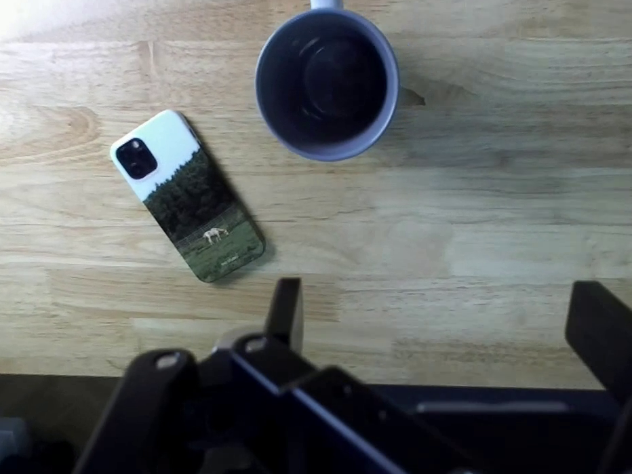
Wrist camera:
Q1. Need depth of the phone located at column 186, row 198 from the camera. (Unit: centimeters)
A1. 44.6 cm

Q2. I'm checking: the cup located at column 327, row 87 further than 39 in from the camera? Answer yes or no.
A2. no

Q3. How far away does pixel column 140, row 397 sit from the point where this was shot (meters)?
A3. 0.098 m

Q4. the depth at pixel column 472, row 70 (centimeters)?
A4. 39.2 cm

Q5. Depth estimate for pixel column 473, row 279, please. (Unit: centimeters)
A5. 45.3 cm

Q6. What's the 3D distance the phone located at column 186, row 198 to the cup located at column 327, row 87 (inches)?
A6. 6.2 in

